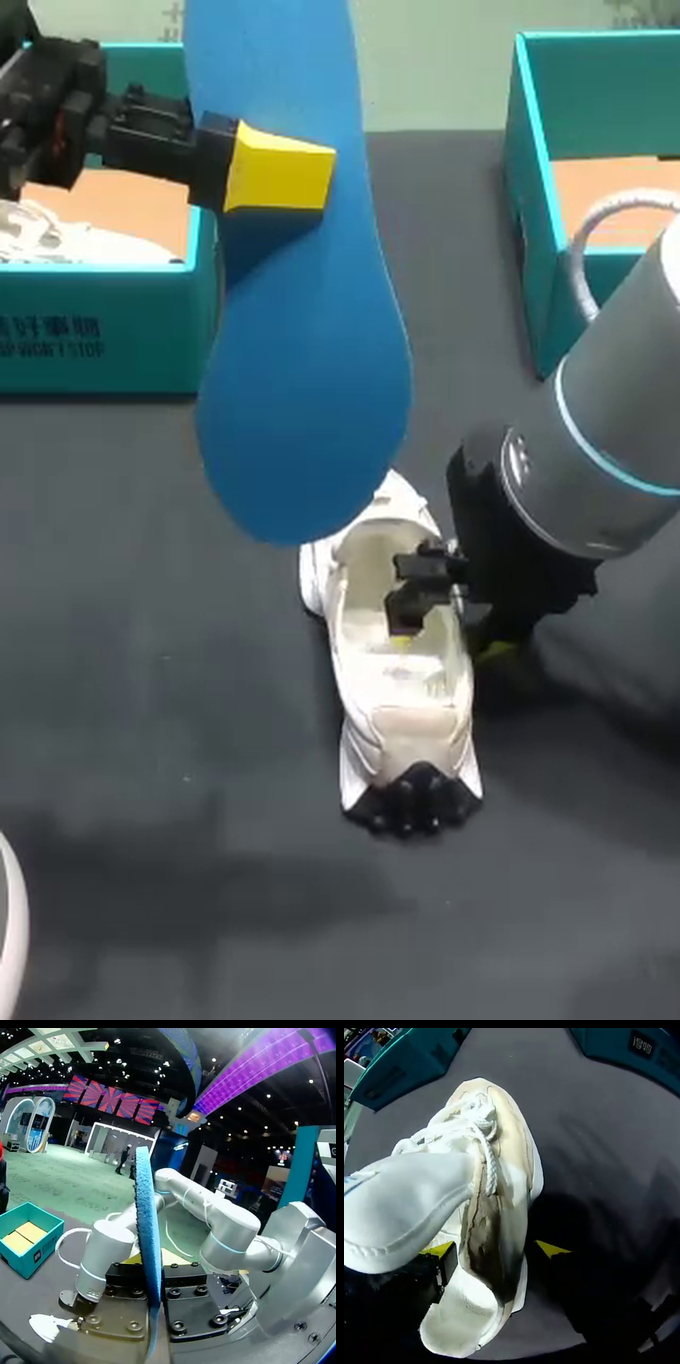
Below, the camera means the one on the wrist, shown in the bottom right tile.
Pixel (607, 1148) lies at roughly 0.146 m from the camera.
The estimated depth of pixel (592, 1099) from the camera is 0.150 m.
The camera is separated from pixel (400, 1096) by 0.253 m.
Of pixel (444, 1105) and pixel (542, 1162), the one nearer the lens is pixel (542, 1162).
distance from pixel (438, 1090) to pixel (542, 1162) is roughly 0.255 m
